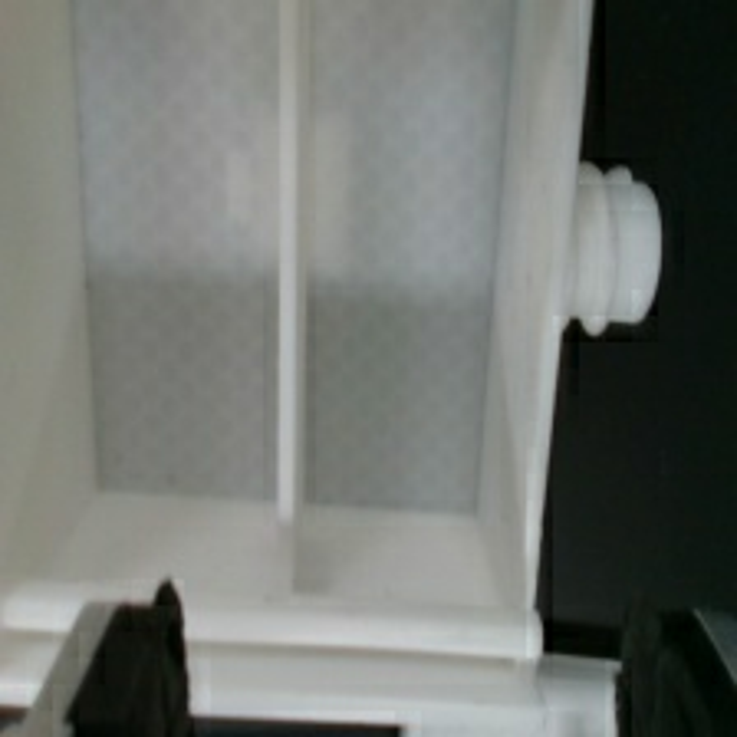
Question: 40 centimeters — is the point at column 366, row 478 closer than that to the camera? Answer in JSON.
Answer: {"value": true}

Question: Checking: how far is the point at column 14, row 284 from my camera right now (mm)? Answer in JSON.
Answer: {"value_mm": 121}

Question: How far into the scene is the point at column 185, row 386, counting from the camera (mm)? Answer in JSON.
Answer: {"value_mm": 162}

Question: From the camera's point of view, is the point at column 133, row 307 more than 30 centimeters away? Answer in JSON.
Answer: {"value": false}

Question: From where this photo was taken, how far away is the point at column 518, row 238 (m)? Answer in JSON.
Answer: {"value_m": 0.144}

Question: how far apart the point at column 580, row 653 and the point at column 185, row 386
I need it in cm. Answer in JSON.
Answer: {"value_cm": 14.6}

